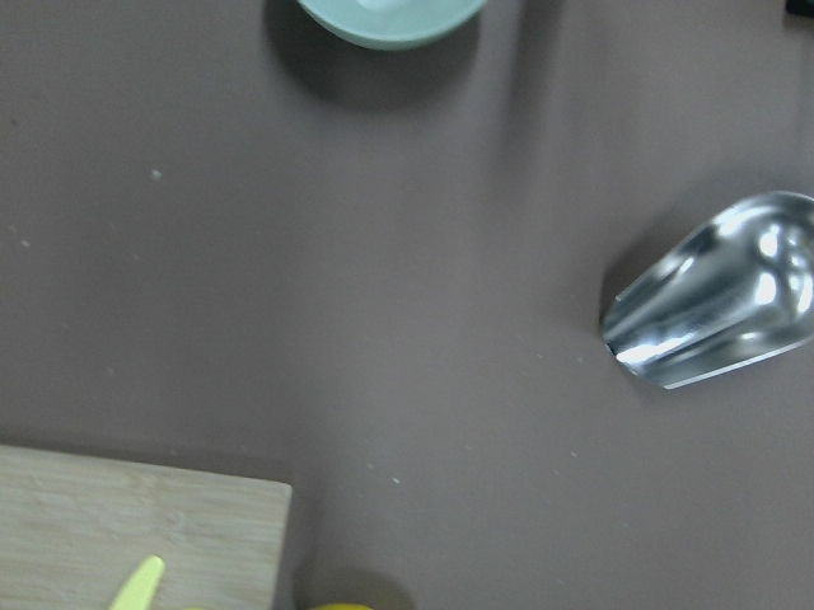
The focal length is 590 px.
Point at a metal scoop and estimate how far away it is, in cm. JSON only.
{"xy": [721, 305], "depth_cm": 36.8}
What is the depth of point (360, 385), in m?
0.380
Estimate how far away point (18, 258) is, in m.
0.362
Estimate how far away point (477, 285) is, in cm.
38.3
